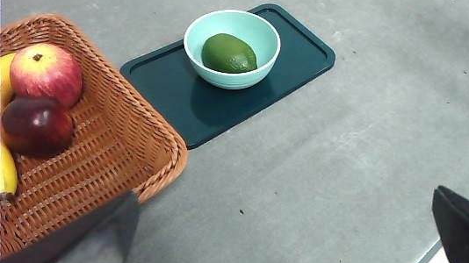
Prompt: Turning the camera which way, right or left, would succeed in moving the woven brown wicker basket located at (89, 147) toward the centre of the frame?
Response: left

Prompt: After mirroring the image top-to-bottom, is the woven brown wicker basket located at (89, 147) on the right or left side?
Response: left

